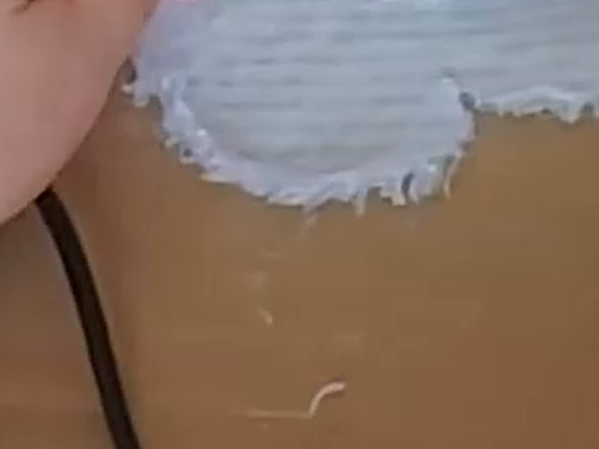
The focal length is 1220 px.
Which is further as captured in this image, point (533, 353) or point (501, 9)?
point (501, 9)

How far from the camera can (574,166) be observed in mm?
276

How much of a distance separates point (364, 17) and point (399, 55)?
0.01 meters

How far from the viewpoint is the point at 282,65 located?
0.966 feet

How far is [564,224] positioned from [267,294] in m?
0.07

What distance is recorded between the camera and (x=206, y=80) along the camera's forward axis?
11.46 inches

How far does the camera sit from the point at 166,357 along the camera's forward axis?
0.26 metres

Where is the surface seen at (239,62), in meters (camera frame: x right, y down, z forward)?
(-0.014, -0.039, 0.295)

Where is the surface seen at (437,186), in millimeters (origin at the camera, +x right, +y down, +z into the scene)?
(31, -8, 271)

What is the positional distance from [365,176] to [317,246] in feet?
0.06

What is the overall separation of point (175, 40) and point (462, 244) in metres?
0.09

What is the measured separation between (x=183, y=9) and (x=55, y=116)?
3.18 inches

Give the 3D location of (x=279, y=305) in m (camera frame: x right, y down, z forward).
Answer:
(-0.004, 0.017, 0.262)

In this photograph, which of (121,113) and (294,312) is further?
(121,113)

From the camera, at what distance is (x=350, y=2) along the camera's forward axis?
30.1cm

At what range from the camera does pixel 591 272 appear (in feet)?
0.87

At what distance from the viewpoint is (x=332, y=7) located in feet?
0.99

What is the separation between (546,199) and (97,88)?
103 millimetres

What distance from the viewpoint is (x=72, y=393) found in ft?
0.86

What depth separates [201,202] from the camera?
10.86 inches

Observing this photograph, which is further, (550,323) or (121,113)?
(121,113)
